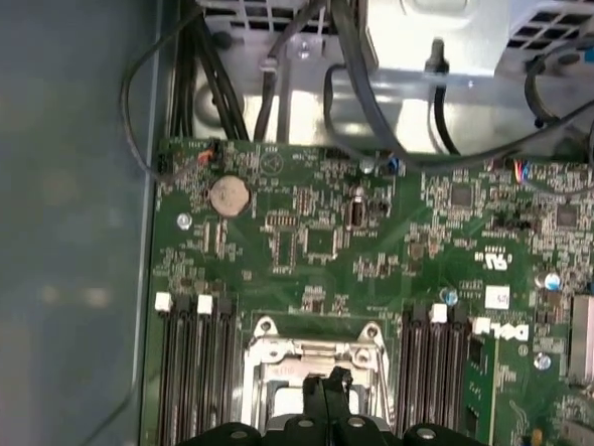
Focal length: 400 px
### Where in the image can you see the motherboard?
(321,244)

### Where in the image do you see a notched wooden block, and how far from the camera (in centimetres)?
There isn't a notched wooden block in this view.

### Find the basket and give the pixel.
I'd need a view that shows the basket, and this one doesn't.

